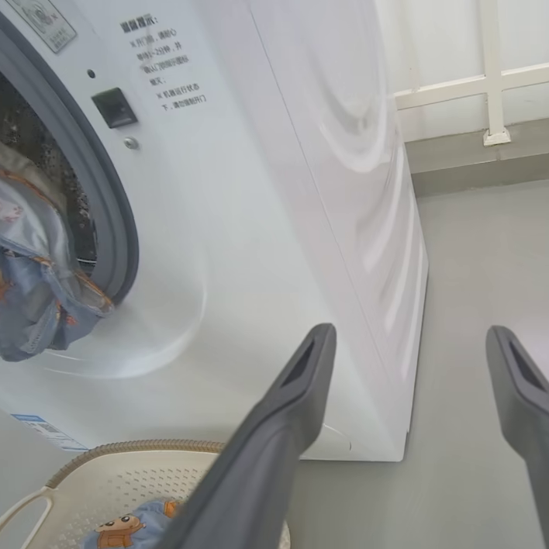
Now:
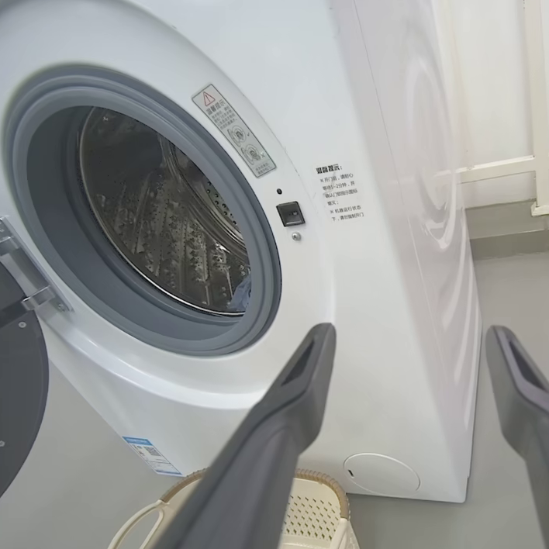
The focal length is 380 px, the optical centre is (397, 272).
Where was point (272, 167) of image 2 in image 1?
[71, 34]
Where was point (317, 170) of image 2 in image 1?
[123, 27]
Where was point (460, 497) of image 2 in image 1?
[397, 455]
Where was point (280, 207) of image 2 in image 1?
[97, 99]
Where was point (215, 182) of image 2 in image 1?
[0, 67]
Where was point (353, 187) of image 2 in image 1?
[180, 52]
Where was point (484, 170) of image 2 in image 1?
[430, 94]
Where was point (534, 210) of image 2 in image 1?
[486, 139]
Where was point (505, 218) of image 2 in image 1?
[456, 150]
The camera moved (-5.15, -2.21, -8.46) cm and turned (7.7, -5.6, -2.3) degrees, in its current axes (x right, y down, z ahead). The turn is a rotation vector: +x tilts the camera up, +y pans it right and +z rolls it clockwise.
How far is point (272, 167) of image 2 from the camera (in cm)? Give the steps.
Same point in image 1: (71, 34)
Lens distortion: too large to triangulate
Estimated depth ≈ 32.1 cm
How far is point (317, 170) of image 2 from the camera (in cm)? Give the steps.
Same point in image 1: (123, 27)
Lens distortion: too large to triangulate
Estimated depth ≈ 29.3 cm
